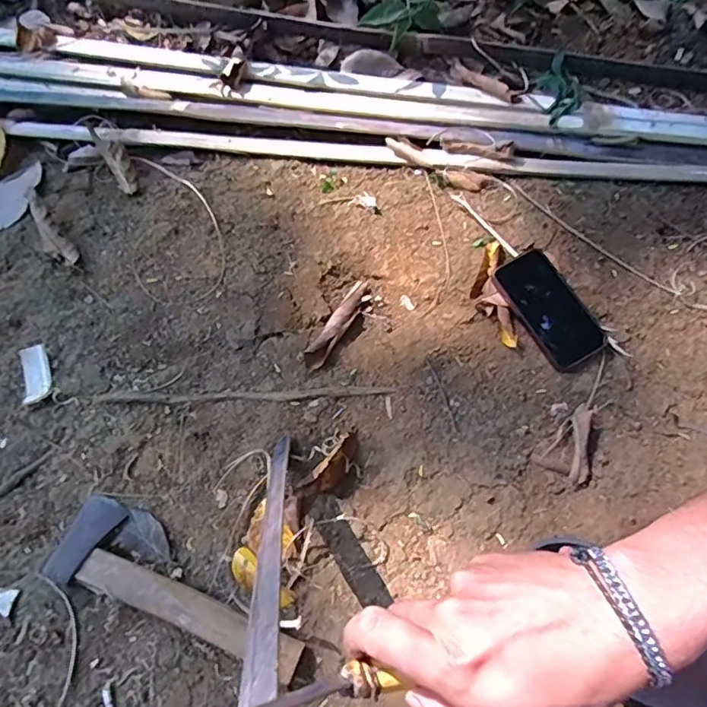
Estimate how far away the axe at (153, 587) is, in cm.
55.9
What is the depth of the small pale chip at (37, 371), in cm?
65.4
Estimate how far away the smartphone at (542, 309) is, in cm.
66.1
